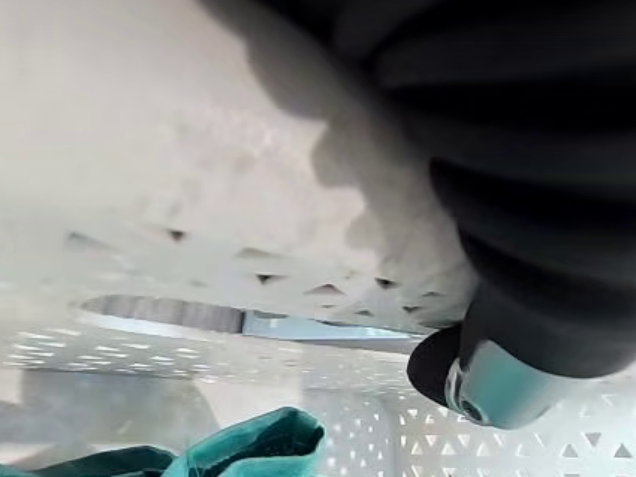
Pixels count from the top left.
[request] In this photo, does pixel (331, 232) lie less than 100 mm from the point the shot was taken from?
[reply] Yep
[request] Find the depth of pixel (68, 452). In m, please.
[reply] I'd estimate 0.190 m.
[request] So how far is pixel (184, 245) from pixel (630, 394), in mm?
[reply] Best guess: 164 mm.
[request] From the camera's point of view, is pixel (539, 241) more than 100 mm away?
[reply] Nope
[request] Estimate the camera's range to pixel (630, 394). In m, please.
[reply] I'd say 0.148 m.
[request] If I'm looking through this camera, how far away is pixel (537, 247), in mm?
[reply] It's 60 mm away.
